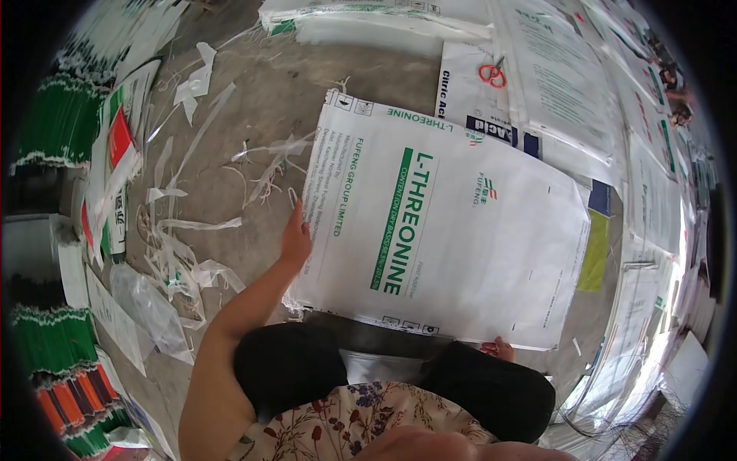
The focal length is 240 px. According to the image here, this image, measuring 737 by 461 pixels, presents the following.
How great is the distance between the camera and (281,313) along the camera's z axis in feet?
2.08

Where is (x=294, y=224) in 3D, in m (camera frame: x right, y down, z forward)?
(-0.156, -0.042, 0.518)

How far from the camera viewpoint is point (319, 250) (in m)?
0.59

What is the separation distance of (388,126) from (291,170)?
283mm

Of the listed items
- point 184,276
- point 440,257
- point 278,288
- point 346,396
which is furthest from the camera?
point 184,276

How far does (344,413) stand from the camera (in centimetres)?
21.1

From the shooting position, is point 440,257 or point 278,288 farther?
point 440,257

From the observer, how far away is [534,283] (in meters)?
0.56

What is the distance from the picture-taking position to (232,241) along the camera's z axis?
639 millimetres

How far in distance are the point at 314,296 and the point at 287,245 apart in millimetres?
174

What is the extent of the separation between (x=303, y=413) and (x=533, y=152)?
0.80 metres

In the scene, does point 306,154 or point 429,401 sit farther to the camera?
point 306,154

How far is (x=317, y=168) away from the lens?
54.9 centimetres

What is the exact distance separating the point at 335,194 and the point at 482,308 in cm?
49.6

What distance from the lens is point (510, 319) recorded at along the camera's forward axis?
1.865 ft

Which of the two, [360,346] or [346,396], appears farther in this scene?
[360,346]

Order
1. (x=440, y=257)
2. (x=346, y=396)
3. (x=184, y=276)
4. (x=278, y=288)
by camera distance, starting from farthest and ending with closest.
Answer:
1. (x=184, y=276)
2. (x=440, y=257)
3. (x=278, y=288)
4. (x=346, y=396)

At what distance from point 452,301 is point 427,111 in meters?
0.52

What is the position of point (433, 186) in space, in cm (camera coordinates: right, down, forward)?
(17.3, -14.0, 56.2)

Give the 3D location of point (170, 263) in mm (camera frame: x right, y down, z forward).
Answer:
(-675, 73, 621)

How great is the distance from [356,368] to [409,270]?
13.25 inches

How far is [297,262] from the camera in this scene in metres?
0.50

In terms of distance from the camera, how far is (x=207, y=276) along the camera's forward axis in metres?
0.64
